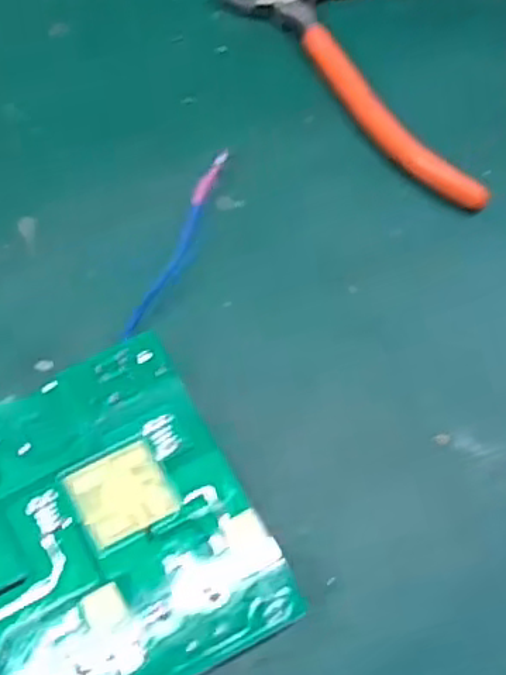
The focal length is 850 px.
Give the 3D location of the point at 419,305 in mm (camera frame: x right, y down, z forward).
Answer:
(66, -11, 353)

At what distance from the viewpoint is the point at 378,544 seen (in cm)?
31.4

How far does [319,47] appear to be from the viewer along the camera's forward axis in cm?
38.1

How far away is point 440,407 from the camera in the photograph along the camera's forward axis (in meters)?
0.34

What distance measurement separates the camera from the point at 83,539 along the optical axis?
0.28 meters

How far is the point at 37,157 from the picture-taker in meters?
0.35

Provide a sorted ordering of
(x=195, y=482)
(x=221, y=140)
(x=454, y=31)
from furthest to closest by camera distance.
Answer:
(x=454, y=31), (x=221, y=140), (x=195, y=482)

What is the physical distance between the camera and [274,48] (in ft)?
1.26

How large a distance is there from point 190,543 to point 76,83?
0.663 ft

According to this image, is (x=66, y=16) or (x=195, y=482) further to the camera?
(x=66, y=16)

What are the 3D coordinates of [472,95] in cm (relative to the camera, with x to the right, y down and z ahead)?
(9.3, -10.2, 39.5)

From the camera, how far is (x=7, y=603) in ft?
0.88

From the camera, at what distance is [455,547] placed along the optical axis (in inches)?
12.42

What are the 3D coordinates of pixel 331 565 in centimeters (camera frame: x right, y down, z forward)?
(2.9, 8.4, 30.9)

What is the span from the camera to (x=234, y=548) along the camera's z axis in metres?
0.28

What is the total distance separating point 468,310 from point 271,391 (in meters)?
0.09

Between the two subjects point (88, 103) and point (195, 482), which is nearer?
point (195, 482)

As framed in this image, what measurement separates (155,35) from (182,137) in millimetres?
50

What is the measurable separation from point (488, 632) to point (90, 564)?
0.474 feet

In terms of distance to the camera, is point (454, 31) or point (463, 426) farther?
point (454, 31)

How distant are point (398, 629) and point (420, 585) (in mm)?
18

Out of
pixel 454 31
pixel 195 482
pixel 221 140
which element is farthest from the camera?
pixel 454 31
